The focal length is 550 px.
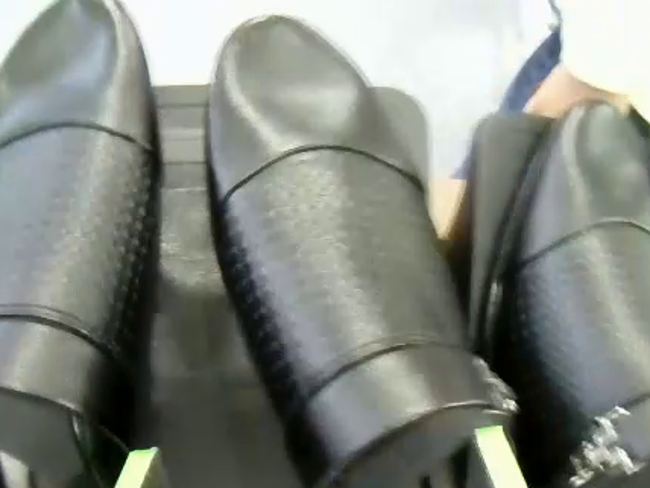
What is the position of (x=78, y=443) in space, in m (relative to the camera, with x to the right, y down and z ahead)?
(-0.069, 0.054, 0.135)

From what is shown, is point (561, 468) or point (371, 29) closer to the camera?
point (561, 468)

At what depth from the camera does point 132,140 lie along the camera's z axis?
0.195 meters

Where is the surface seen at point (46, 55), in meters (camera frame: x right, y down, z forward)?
(-0.118, -0.083, 0.205)

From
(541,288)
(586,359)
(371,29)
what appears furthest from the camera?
(371,29)

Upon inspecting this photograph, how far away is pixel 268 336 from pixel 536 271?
116 millimetres

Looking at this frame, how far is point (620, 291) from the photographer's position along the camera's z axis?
192 mm

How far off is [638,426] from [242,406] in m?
0.161

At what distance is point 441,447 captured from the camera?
13.7 cm

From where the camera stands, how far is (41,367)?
0.464ft

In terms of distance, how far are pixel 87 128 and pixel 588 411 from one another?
0.212 metres

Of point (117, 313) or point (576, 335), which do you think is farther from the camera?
point (576, 335)

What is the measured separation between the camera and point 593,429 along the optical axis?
0.178 meters

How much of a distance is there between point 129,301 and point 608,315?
17.5 centimetres

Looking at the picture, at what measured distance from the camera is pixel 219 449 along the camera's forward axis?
22.3 centimetres

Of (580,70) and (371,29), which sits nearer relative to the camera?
(580,70)

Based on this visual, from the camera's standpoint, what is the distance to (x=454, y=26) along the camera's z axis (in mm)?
1365

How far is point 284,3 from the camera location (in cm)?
129.7

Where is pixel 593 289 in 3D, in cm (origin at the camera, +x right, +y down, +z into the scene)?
(10.5, 1.6, 19.8)

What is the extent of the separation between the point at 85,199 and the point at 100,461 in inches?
3.43

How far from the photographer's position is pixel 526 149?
24.5cm

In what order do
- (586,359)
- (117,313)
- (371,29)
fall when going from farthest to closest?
(371,29)
(586,359)
(117,313)

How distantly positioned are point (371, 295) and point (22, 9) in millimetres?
1573
